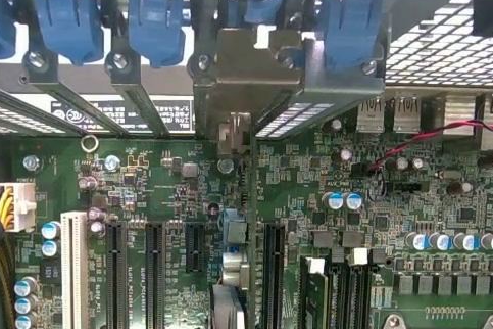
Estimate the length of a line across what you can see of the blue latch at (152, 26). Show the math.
Actual size ≈ 1.1 cm
Edges: (127, 27), (181, 26)
Size in pixels = √((181 − 127)² + (27 − 26)²) = 54 px
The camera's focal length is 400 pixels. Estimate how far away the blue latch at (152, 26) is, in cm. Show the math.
Depth = focal length × actual size / size in pixels = 400 × 1.1 / 54 = 8.1 cm
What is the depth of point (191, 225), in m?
0.207
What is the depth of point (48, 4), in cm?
8.2
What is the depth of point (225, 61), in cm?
9.7
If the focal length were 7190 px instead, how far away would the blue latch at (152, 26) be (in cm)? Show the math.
Depth = focal length × actual size / size in pixels = 7190 × 1.1 / 54 = 146.5 cm
